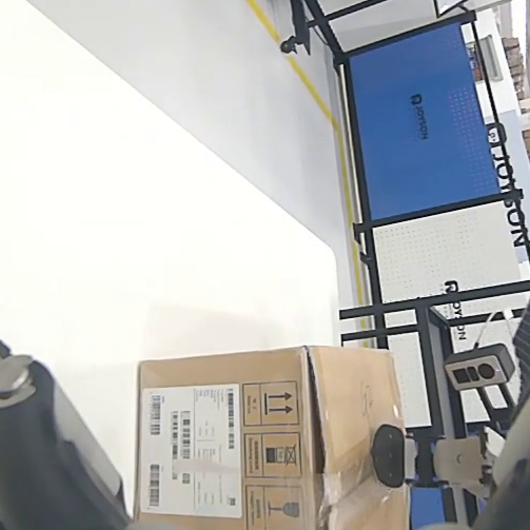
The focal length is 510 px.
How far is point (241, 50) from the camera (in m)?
2.471
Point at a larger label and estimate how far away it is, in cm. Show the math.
Pixel: (189, 426)
Endpoints: (188, 387), (191, 516)
Size in the image = √((191 - 188)² + (516 - 387)²) = 129 px
Actual size ≈ 9.8 cm
Distance from the camera = focal length · actual size / size in the image = 510 · 9.8 / 129 = 38.7 cm
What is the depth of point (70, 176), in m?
0.414
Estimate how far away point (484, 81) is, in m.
3.629
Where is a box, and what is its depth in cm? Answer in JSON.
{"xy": [254, 446], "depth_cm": 38.4}
